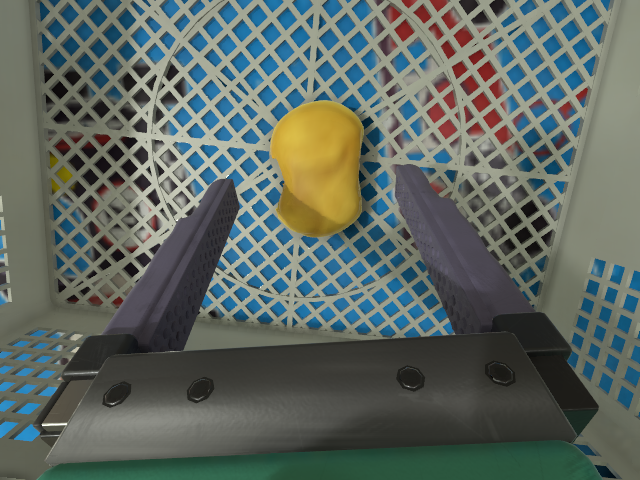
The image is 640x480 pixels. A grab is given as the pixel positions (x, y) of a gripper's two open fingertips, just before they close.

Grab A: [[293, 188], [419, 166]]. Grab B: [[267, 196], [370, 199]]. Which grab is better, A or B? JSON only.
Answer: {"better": "B", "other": "finger_hits_object"}

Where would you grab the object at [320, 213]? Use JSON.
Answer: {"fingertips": [[259, 170], [373, 172]]}

